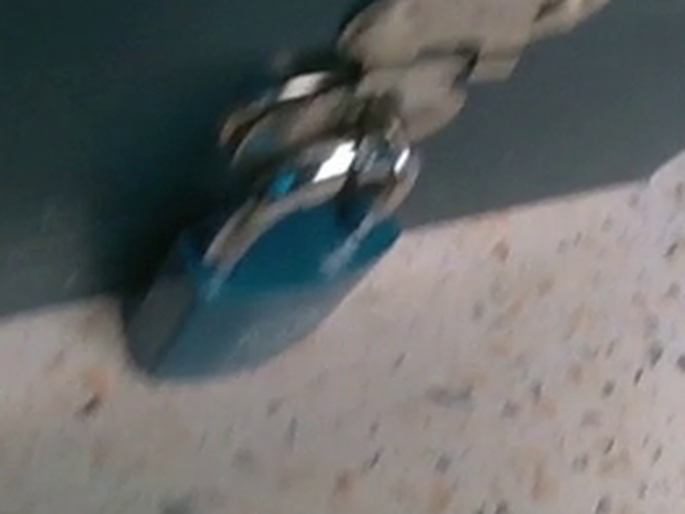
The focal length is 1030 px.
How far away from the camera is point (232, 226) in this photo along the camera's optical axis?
9.6cm

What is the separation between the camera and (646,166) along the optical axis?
0.154 meters

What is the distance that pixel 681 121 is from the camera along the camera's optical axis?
0.437 feet

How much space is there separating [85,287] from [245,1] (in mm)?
58

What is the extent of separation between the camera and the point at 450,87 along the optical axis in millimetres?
86

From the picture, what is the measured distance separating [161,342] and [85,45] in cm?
5.5

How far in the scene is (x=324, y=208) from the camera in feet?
0.333

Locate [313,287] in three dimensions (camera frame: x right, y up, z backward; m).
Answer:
(-0.003, -0.003, -0.107)

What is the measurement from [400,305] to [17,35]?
0.086 metres

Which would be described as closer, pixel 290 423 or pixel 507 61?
pixel 507 61

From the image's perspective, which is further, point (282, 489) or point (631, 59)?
point (282, 489)

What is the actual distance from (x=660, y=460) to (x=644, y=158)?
0.044 meters

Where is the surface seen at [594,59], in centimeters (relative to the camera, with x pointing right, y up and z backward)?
(2.4, 1.9, -9.7)

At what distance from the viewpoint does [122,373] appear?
119mm

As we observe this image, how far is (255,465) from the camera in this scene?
0.122 m

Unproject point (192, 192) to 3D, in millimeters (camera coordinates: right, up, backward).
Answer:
(-13, 6, -93)

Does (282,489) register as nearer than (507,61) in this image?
No

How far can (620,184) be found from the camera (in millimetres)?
160

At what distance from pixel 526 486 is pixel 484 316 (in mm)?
24

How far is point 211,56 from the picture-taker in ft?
0.224

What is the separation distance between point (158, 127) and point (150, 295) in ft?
0.121
